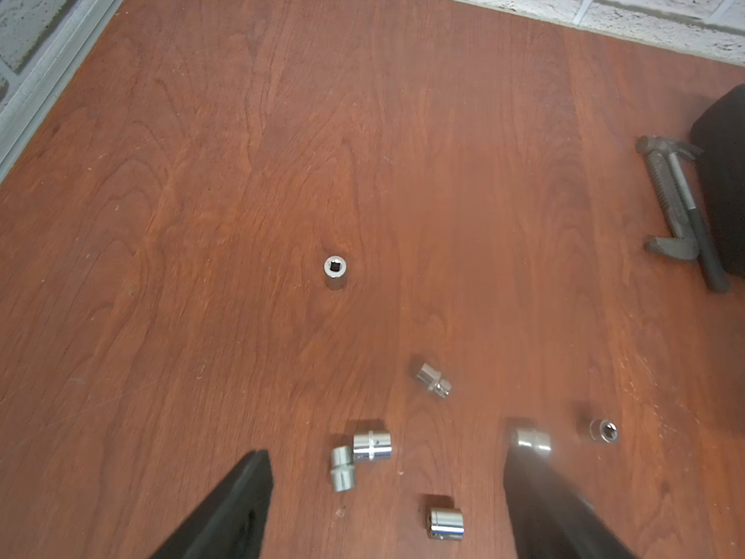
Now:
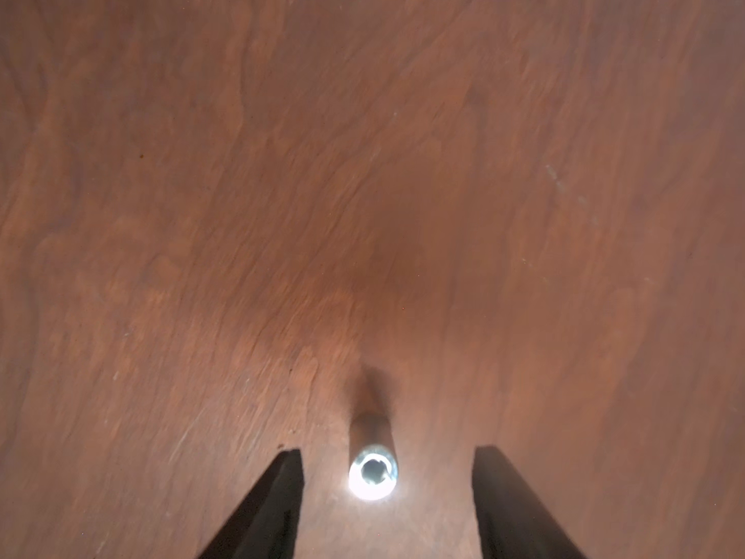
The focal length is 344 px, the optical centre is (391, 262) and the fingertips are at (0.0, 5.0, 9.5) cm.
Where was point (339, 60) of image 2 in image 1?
[287, 141]
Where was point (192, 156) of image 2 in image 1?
[231, 185]
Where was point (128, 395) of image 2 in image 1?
[212, 286]
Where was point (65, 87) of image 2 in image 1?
[175, 172]
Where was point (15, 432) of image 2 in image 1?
[155, 317]
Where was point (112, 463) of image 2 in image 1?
[205, 321]
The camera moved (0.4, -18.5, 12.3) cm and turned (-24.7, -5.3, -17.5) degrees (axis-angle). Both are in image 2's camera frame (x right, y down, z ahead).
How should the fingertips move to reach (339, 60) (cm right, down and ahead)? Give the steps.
In image 1: (287, 141)
Lens distortion: small
With the camera's turn undone = (287, 141) rotated by (24.7, 5.3, 17.5) degrees = (373, -96)
Parallax in y = -96 - 60 = -156 px
Pixels from centre = -96 - 262 = -358 px
Depth = (focal length · move down - pixels from centre · move ahead) / parallax = (344 · (-18.5) - (-358) · 12.3) / (-156) = (-6364 - (-4403.4)) / (-156) = -1960.6 / (-156) = 12.6 cm
Right of the camera ≈ -1.9 cm
Down from the camera ≈ -7.0 cm
From the fingertips = (right, down, depth) - fingertips = (-1.9, -7.0, 12.6) - (0.0, 5.0, 9.5) = (-1.9, -12.0, 3.1) cm
Is that point where the fingertips would close? no
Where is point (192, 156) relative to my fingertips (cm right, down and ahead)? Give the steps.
In image 1: (231, 185)
Lens distortion: small
With the camera's turn undone = (231, 185) rotated by (24.7, 5.3, 17.5) degrees = (295, -46)
Parallax in y = -46 - 156 = -202 px
Pixels from centre = -46 - 262 = -308 px
Depth = (focal length · move down - pixels from centre · move ahead) / parallax = (344 · (-18.5) - (-308) · 12.3) / (-202) = (-6364 - (-3788.4)) / (-202) = -2575.6 / (-202) = 12.8 cm
Right of the camera ≈ -7.5 cm
Down from the camera ≈ -3.7 cm
From the fingertips = (right, down, depth) - fingertips = (-7.5, -3.7, 12.8) - (0.0, 5.0, 9.5) = (-7.5, -8.7, 3.3) cm
Is that point where the fingertips would close? no
